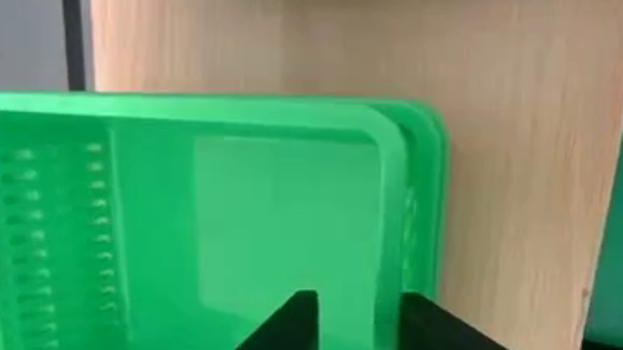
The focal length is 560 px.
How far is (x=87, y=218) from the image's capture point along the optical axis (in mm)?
213

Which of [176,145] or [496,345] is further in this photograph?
[176,145]

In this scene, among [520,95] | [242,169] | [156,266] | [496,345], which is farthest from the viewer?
[156,266]

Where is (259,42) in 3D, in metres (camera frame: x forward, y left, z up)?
(0.208, 0.019, 0.048)

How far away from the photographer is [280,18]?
0.203 meters

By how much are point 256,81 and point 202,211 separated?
0.052m

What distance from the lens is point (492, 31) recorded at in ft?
0.567

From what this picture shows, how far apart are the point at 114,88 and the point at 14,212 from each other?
7.0 centimetres

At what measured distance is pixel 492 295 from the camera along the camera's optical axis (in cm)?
18.3

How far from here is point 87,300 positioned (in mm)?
213

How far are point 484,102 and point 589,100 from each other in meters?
0.030

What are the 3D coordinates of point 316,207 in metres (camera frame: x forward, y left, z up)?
(0.182, -0.002, -0.011)

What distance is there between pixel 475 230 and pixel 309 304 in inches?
4.03

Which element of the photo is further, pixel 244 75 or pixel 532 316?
pixel 244 75

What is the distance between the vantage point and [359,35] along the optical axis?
19.1 cm

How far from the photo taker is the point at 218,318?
0.206 metres

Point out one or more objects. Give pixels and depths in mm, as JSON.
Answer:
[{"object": "green basket", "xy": [169, 271], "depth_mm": 213}]

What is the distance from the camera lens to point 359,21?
0.624 ft
